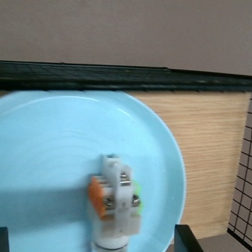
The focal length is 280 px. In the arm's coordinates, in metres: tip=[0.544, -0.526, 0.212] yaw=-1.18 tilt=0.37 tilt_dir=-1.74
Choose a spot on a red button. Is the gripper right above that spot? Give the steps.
Red button: at (114, 210)
Going straight down, the gripper lands at: (72, 184)
Gap right in the image ≈ 0.028 m
Gap up in the image ≈ -0.018 m
Image right, in the arm's axes = (cos(yaw), sin(yaw)) = (cos(-1.18), sin(-1.18)) = (0.381, -0.925)
Image up, in the arm's axes = (-sin(yaw), cos(yaw)) = (0.925, 0.381)
Move = gap right × image right + gap up × image up = 0.028 × (0.381, -0.925) + (-0.018) × (0.925, 0.381) = (-0.006, -0.033) m
New position = tip + move = (0.544, -0.526) + (-0.006, -0.033) = (0.538, -0.559) m
Distance to move = √((-0.006)² + (-0.033)²) = 0.034 m
Lined up (within 0.02 m)? 0.034 ≥ 0.02, so no
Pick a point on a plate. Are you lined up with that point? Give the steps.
Plate: at (15, 166)
Going straight down, the gripper lands at: (72, 184)
Gap right in the image ≈ -0.041 m
Gap up in the image ≈ 0.022 m
Image right, in the arm's axes = (cos(yaw), sin(yaw)) = (cos(-1.18), sin(-1.18)) = (0.381, -0.925)
Image up, in the arm's axes = (-sin(yaw), cos(yaw)) = (0.925, 0.381)
Move = gap right × image right + gap up × image up = -0.041 × (0.381, -0.925) + 0.022 × (0.925, 0.381) = (0.005, 0.046) m
New position = tip + move = (0.544, -0.526) + (0.005, 0.046) = (0.549, -0.480) m
Distance to move = √(0.005² + 0.046²) = 0.046 m
Lined up (within 0.02 m)? 0.046 ≥ 0.02, so no
